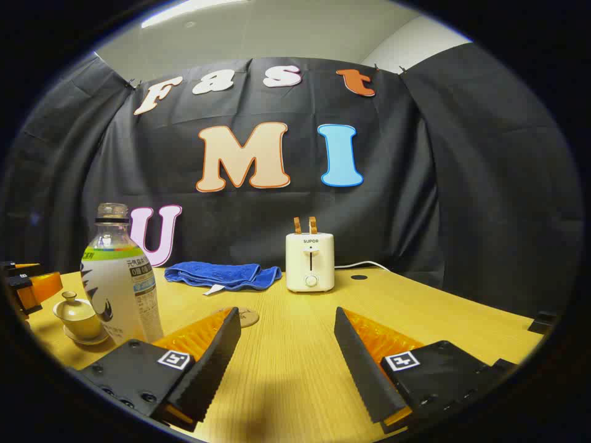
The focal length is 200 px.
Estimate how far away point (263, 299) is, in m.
0.436
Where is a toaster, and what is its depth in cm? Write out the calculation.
Pixel: (310, 262)
Endpoints: (285, 255), (334, 254)
Apparent size = √((334 − 285)² + (255 − 254)²) = 49 px
Physical size ≈ 12.5 cm
Distance = focal length × physical size / apparent size = 200 × 12.5 / 49 = 51.0 cm
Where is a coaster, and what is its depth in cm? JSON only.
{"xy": [249, 317], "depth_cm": 32.7}
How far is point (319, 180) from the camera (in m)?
0.731
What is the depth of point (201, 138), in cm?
66.8
